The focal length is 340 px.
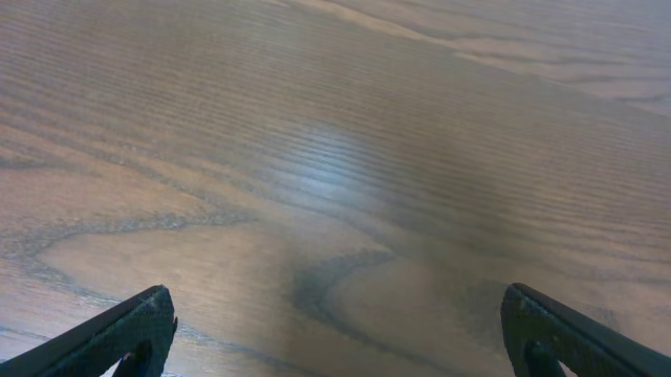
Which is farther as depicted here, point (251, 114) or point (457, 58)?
point (457, 58)

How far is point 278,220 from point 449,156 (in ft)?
0.40

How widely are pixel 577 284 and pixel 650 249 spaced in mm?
67

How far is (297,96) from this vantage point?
0.23m

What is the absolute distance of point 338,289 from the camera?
179 mm

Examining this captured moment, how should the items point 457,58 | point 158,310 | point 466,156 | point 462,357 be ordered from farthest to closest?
point 457,58 > point 466,156 > point 462,357 > point 158,310

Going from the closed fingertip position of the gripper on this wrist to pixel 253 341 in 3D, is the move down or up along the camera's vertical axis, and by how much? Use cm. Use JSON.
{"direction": "down", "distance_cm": 3.9}

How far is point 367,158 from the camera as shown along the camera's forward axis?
0.714ft

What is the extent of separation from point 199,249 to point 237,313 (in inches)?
1.52

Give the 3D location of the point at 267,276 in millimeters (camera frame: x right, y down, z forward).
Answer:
(-33, 47, 176)

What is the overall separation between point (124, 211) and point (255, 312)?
8.8cm

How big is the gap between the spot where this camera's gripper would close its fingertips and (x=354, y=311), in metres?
0.09

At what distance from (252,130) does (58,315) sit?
0.13 metres

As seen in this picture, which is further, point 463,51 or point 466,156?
point 463,51

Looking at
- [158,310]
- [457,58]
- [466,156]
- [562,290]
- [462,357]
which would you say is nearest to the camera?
[158,310]

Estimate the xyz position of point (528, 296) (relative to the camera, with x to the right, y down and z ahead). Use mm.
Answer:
(49, 27, 84)

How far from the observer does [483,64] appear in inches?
10.88

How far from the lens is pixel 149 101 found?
0.21 m

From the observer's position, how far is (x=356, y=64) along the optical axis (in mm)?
253

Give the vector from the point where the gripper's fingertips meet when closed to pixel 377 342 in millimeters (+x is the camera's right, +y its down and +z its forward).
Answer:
(23, 44, 75)

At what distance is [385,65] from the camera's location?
0.26 m

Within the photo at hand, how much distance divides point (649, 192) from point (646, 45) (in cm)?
17.9

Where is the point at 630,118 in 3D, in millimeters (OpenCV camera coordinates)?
(243, -56, 275)

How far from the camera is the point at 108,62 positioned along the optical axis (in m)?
0.22

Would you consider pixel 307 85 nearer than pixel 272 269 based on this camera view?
No

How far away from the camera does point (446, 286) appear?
18.8 cm

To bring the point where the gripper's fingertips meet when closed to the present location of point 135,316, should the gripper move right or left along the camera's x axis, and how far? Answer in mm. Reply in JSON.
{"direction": "left", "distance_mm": 45}
